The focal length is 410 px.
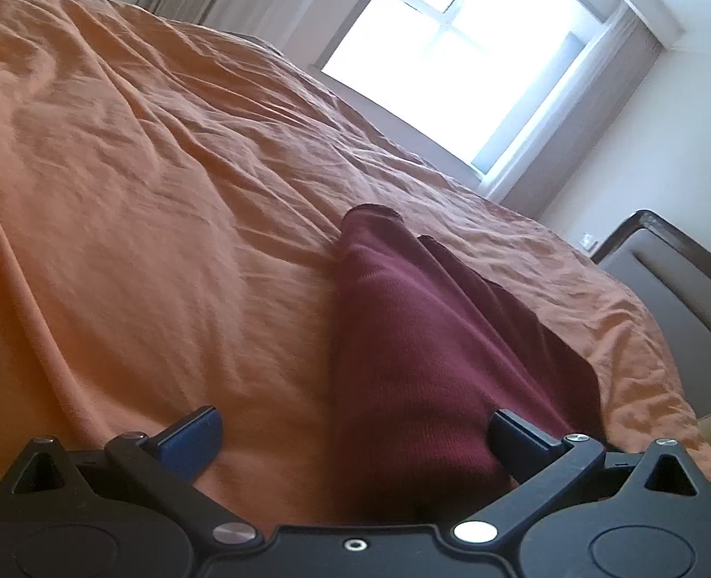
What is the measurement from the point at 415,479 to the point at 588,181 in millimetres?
2889

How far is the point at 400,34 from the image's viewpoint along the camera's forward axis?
284.8 centimetres

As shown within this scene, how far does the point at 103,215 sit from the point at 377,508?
0.585ft

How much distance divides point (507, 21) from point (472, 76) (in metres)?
0.631

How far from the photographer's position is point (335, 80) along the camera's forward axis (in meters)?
2.439

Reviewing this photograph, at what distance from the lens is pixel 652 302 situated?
1360mm

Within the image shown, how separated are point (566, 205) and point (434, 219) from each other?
2432mm

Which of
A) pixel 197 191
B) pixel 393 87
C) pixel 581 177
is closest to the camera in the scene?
pixel 197 191

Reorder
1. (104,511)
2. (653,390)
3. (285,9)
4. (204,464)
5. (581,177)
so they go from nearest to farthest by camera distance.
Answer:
(104,511) < (204,464) < (653,390) < (285,9) < (581,177)

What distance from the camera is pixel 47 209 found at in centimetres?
14.8

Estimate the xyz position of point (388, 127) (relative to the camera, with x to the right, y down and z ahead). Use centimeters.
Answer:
(21.6, -107.1, 256.1)

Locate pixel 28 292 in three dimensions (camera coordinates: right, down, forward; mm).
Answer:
(-113, -1, 109)

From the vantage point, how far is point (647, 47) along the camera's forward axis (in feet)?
6.706

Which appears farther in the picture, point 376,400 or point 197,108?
point 197,108

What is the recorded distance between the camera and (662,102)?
6.272 feet

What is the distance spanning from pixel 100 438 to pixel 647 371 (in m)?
0.731

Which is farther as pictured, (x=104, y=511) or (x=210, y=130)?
(x=210, y=130)

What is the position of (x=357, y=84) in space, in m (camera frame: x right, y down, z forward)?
(0.011, -1.569, 2.864)

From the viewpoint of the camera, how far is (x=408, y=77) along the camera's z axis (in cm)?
300.8

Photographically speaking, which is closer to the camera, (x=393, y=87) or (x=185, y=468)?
(x=185, y=468)

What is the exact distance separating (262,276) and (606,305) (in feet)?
2.333

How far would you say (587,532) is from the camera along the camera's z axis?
0.168ft

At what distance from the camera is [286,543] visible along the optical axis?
56 mm
